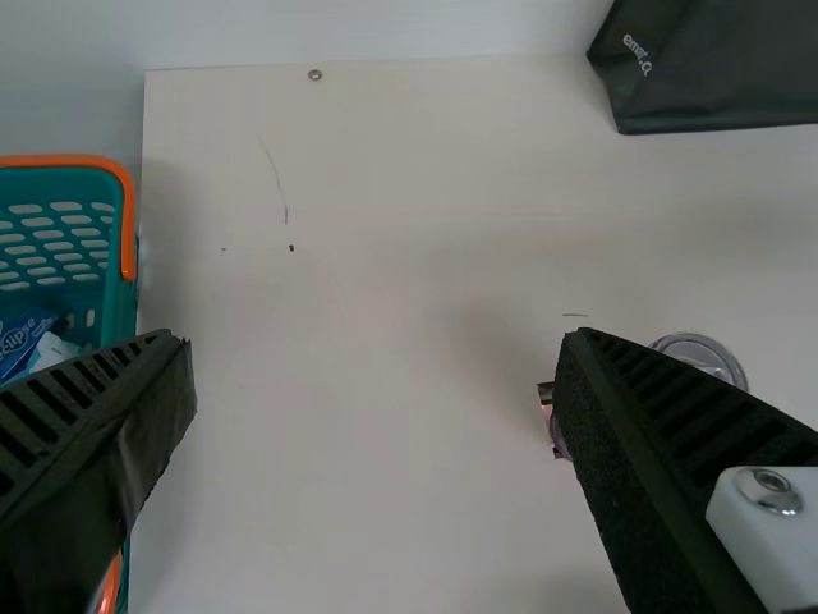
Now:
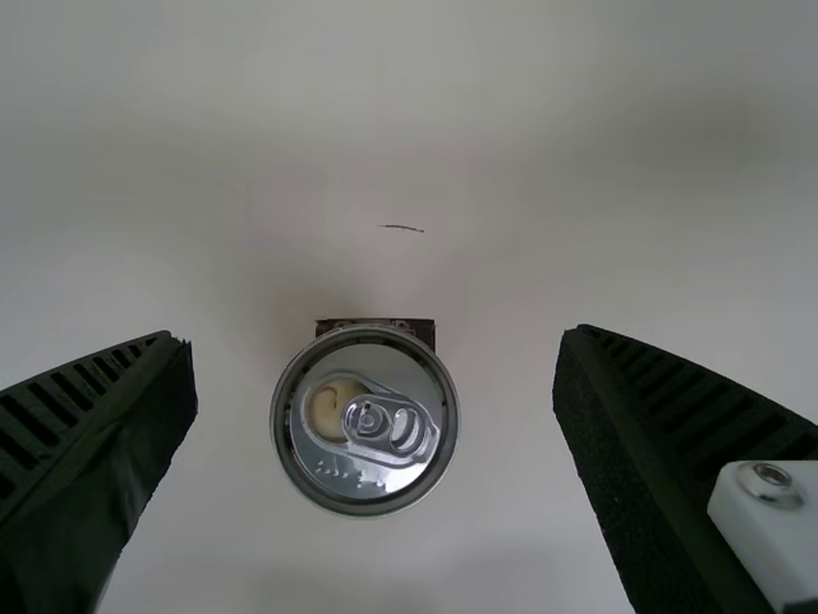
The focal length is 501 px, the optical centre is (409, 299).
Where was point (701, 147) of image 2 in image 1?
[746, 240]
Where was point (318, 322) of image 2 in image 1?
[539, 385]
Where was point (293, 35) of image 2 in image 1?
[475, 203]
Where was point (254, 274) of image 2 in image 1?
[488, 357]
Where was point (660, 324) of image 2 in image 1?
[763, 357]
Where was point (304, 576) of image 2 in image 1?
[577, 578]
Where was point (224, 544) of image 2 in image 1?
[513, 560]
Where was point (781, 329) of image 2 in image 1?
out of view
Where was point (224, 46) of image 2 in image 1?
[434, 215]
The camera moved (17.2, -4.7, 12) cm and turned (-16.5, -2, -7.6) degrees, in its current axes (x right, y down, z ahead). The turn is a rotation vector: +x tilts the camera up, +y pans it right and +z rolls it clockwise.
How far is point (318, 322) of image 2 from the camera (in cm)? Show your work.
Match in image 1: (539, 385)
Lens distortion: small
With the camera's turn undone = (539, 385) rotated by (16.5, 2, 7.6) degrees = (553, 258)
Shift in x = 553 - 318 = 235 px
Pixels from centre = 553 - 409 = 144 px
Depth = (focal length * move right - pixels from centre * move ahead) / shift = (501 * 17.2 - 144 * 12) / 235 = (8617.2 - 1728) / 235 = 6889.2 / 235 = 29.3 cm
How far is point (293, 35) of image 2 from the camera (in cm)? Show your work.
Match in image 1: (475, 203)
Lens distortion: small
With the camera's turn undone = (475, 203) rotated by (16.5, 2, 7.6) degrees = (524, 52)
Shift in x = 524 - 293 = 231 px
Pixels from centre = 524 - 409 = 115 px
Depth = (focal length * move right - pixels from centre * move ahead) / shift = (501 * 17.2 - 115 * 12) / 231 = (8617.2 - 1380) / 231 = 7237.2 / 231 = 31.3 cm
